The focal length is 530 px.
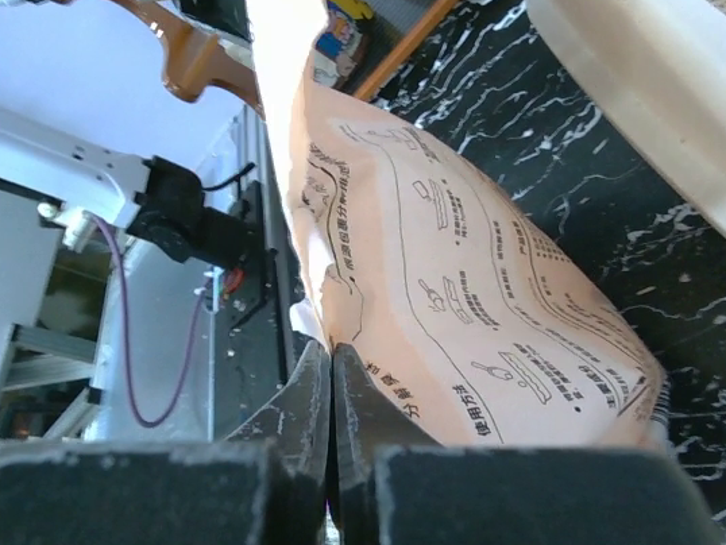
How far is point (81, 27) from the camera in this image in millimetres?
706

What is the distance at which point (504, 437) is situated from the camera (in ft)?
0.484

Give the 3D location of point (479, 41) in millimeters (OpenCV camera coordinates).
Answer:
(98, -195, 454)

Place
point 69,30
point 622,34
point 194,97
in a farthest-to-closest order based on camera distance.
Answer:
1. point 69,30
2. point 194,97
3. point 622,34

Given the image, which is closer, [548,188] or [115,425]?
[548,188]

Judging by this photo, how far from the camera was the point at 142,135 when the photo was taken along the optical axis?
0.851 meters

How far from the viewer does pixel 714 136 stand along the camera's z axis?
0.175m

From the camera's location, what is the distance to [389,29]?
0.539 metres

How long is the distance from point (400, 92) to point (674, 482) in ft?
1.705

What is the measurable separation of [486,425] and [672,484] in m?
0.118

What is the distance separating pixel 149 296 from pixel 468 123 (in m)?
0.649

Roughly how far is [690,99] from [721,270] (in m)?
0.119

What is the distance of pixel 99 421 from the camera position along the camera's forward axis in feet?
2.806

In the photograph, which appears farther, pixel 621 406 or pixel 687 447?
pixel 687 447

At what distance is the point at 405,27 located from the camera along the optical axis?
0.517m

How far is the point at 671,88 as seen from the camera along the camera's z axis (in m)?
0.183

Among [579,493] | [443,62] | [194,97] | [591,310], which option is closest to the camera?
[579,493]

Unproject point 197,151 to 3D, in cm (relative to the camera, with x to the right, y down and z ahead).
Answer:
(-28.1, -20.5, 89.2)

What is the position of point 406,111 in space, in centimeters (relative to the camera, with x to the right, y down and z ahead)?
(4.0, -15.0, 49.9)

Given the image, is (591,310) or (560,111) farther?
(560,111)

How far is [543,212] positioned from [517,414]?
0.716 ft

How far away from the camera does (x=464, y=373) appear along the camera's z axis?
0.157m

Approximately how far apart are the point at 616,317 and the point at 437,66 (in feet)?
1.047
